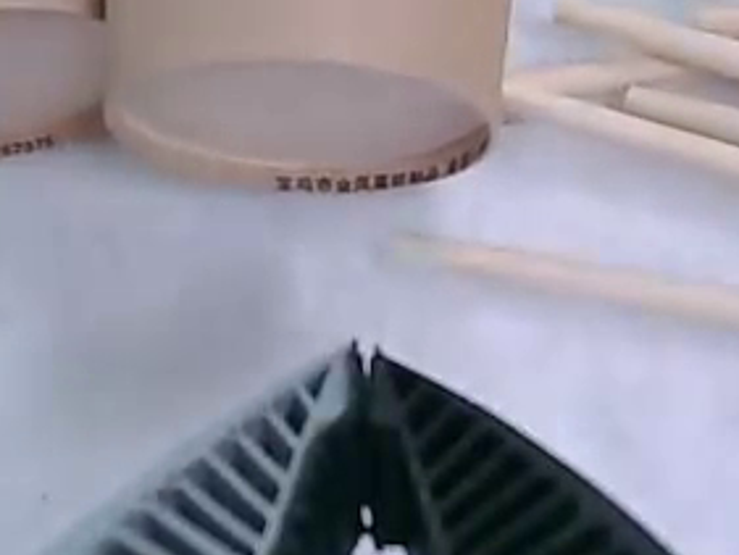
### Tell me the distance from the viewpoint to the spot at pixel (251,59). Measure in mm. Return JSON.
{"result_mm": 141}

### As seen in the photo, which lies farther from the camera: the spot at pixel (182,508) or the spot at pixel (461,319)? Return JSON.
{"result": "spot at pixel (461,319)"}

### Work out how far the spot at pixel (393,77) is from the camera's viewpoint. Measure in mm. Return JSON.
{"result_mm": 145}

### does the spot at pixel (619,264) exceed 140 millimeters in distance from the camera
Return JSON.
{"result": true}

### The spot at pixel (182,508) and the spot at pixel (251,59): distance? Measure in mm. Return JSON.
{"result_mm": 58}

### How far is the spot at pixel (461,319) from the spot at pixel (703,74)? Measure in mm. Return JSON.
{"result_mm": 55}

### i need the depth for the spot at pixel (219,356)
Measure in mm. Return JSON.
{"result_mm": 194}

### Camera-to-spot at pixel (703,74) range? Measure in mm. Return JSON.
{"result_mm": 185}

